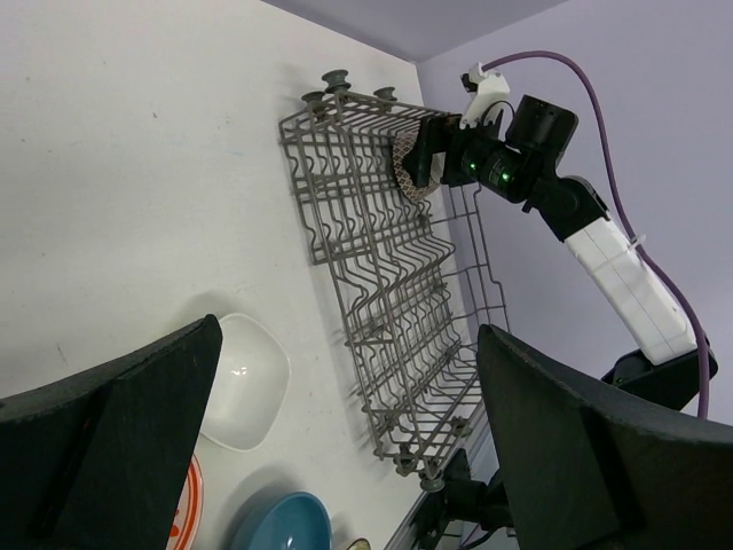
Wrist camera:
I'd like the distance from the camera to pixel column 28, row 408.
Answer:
74 mm or so.
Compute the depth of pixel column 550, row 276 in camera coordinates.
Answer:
Maybe 857 mm.
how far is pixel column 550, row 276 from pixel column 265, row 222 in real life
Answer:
602 mm or so.
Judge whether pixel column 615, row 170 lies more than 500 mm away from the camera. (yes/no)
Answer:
yes
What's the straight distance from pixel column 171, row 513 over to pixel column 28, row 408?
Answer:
Just about 56 mm.
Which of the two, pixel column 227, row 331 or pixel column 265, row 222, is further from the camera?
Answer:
That's pixel column 265, row 222.
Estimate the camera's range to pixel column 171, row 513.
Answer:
About 114 mm.
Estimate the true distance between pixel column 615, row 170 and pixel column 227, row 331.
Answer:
Roughly 705 mm.
